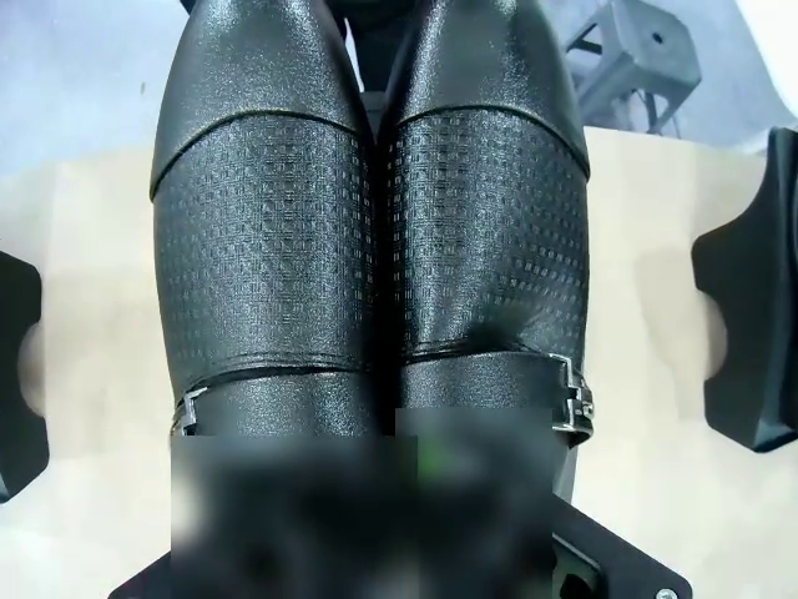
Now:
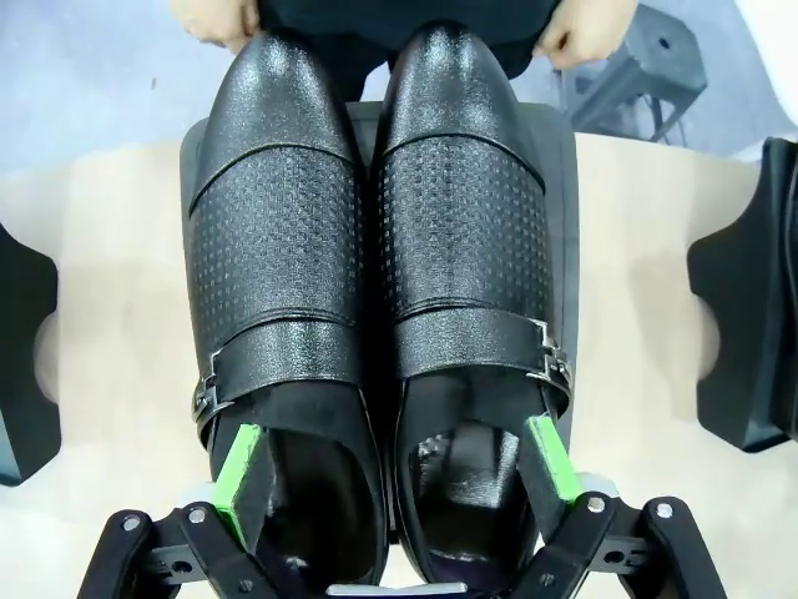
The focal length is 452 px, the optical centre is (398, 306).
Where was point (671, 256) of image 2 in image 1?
[675, 252]
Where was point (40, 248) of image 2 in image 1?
[23, 256]
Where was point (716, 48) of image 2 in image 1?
[709, 42]
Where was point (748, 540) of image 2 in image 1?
[757, 541]
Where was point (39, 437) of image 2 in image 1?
[26, 452]
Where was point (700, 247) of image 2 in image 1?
[705, 242]
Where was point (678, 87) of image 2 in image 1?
[673, 82]
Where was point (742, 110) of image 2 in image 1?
[736, 104]
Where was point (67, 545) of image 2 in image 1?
[59, 562]
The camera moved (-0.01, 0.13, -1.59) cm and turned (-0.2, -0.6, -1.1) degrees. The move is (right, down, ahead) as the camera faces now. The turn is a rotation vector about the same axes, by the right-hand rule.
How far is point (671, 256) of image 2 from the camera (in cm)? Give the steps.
In image 1: (675, 252)
Lens distortion: too large to triangulate
Depth: about 35.2 cm
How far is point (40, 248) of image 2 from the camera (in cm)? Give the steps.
In image 1: (23, 256)
Lens distortion: too large to triangulate
Depth: about 31.0 cm
